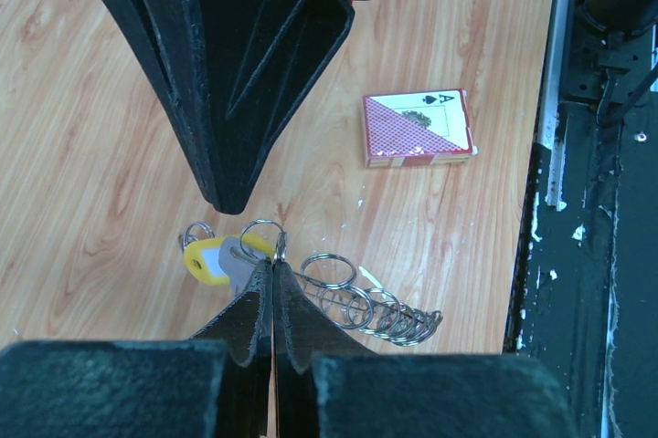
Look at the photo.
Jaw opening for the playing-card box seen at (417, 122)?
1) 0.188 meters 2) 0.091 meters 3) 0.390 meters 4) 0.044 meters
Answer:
2
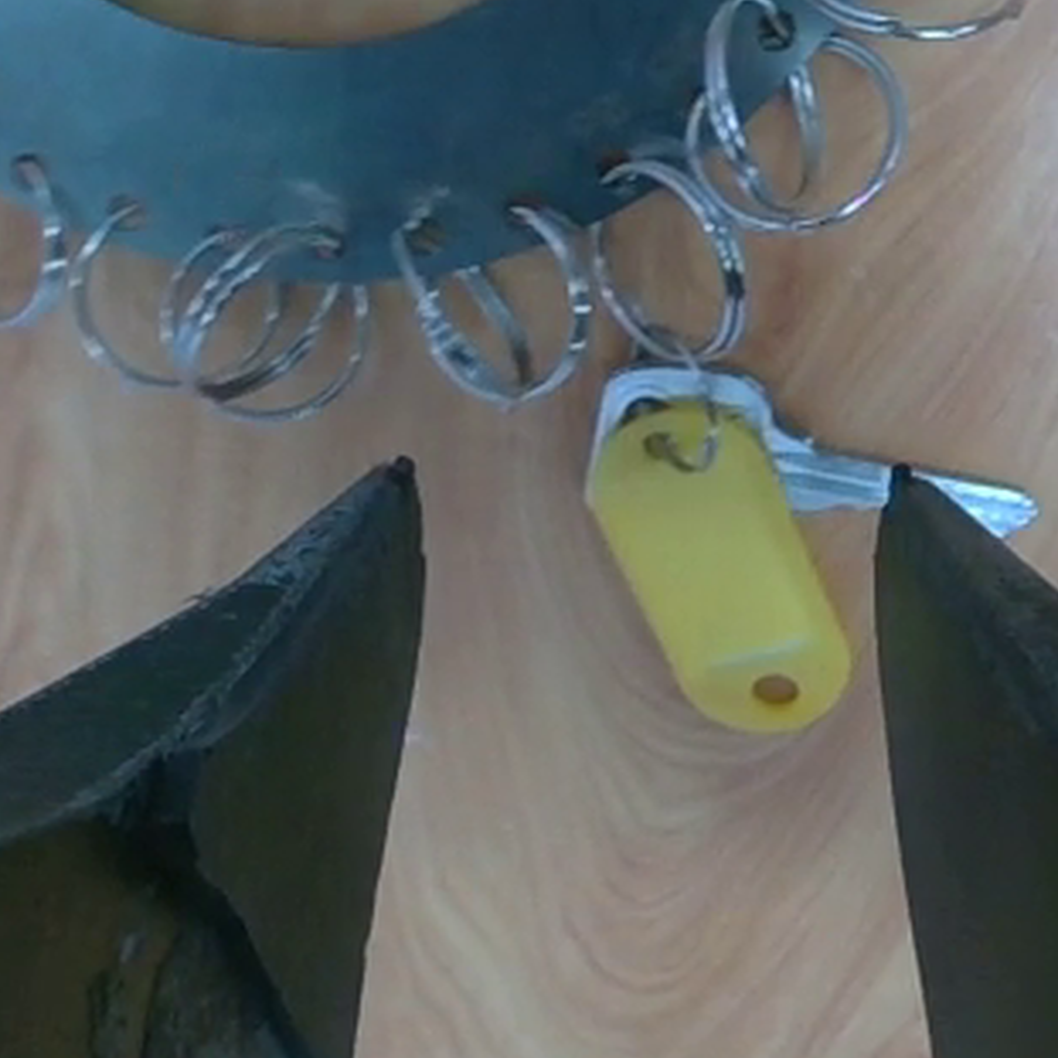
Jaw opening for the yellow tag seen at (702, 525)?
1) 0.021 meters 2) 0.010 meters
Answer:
1
